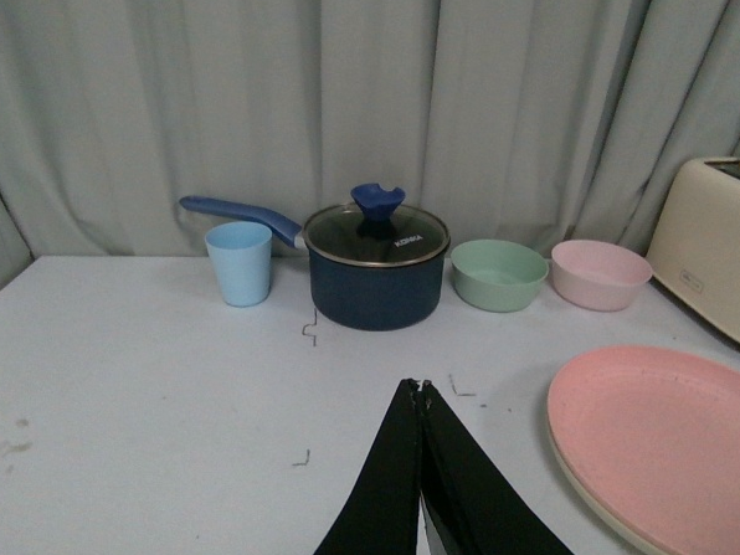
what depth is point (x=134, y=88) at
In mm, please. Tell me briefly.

The range from the camera to point (x=134, y=88) is 538mm.

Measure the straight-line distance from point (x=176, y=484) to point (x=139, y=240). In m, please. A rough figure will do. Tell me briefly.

distance from point (x=176, y=484) to point (x=139, y=240) is roughly 0.39m

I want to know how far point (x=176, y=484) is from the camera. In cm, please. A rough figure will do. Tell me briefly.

Point (x=176, y=484) sits 38cm from the camera.

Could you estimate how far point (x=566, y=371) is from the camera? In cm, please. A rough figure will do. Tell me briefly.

From where the picture was taken, point (x=566, y=371) is about 45cm away.

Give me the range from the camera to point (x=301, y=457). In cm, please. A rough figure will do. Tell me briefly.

Point (x=301, y=457) has a depth from the camera of 41cm.

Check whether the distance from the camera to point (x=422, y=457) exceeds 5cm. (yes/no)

Yes

